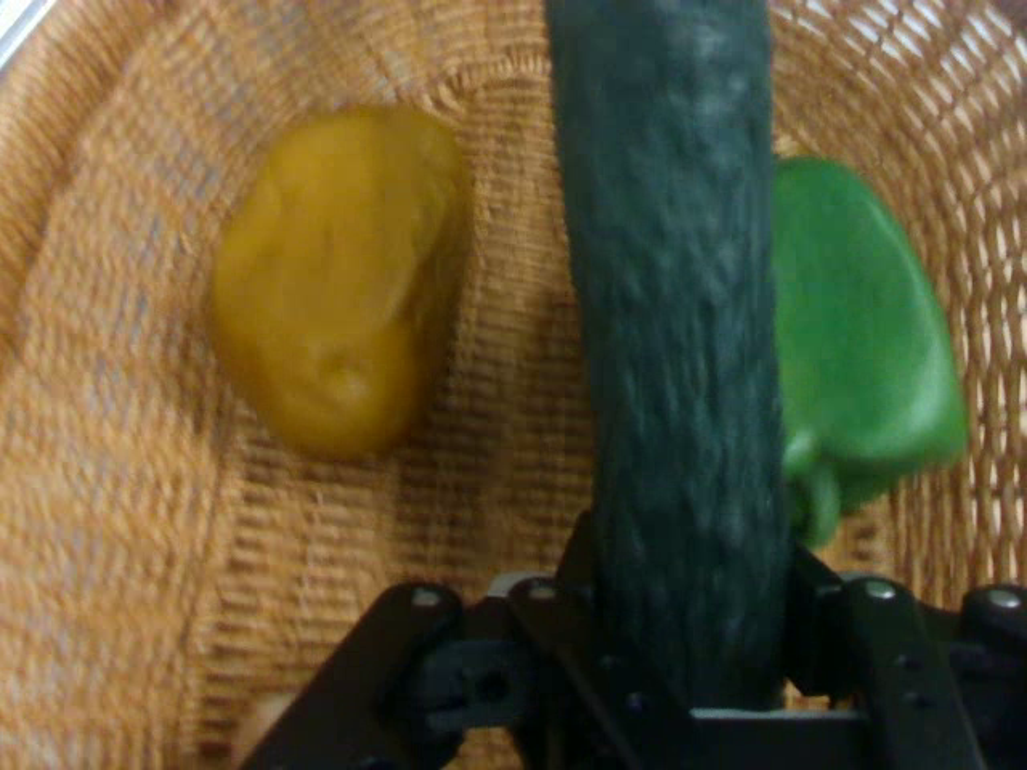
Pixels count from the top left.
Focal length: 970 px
Q1. I need to know which is nearer the camera, the cucumber at pixel x=684, y=320 or the yellow-brown potato at pixel x=345, y=275.
Options: the yellow-brown potato | the cucumber
A1. the cucumber

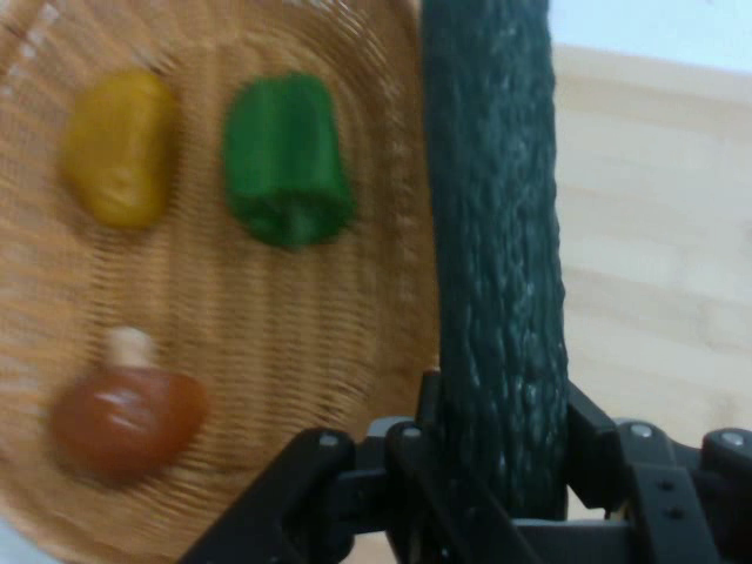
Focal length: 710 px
Q2. I need to know which is nearer the camera, the green bell pepper at pixel x=286, y=159 or the cucumber at pixel x=497, y=236.
Options: the cucumber | the green bell pepper
A2. the cucumber

